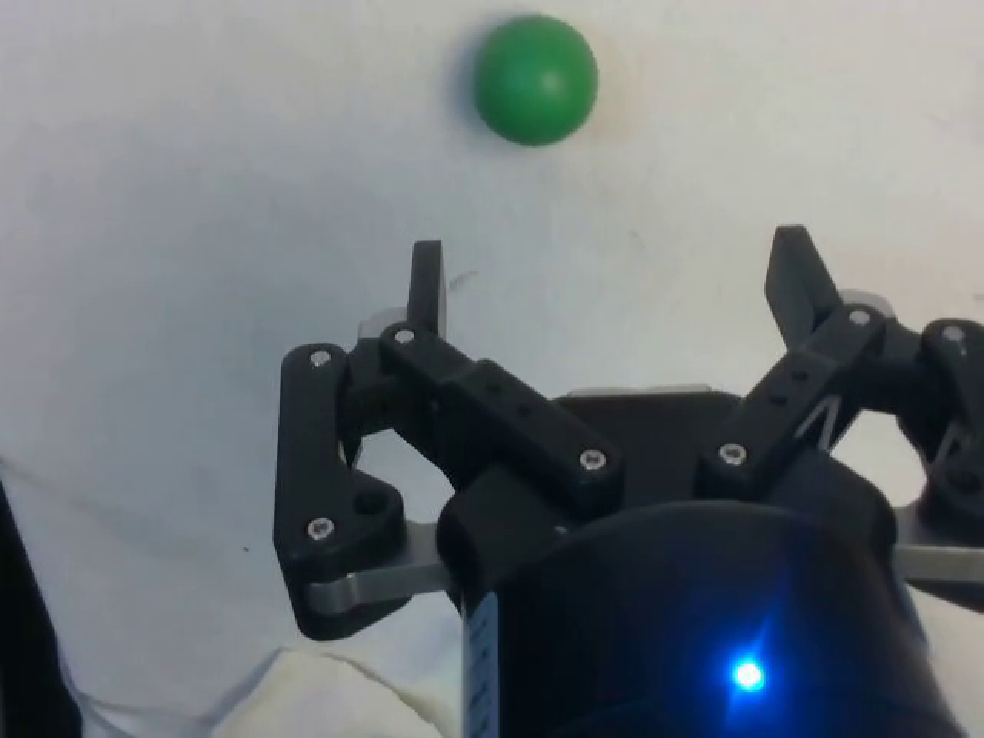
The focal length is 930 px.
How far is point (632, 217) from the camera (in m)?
0.389
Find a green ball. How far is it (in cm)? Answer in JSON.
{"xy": [534, 65], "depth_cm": 31.3}
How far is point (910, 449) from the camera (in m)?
0.468
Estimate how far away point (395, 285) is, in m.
0.411
